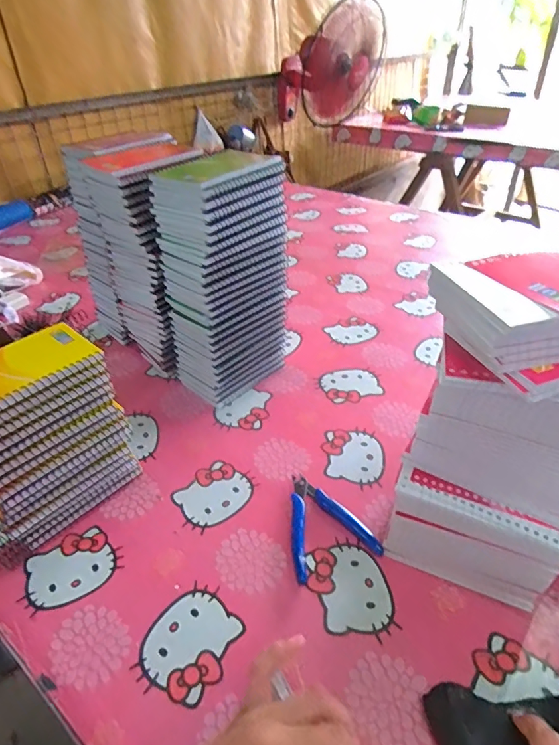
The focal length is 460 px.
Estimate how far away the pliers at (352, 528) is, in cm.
46.9
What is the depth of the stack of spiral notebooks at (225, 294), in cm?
59.6
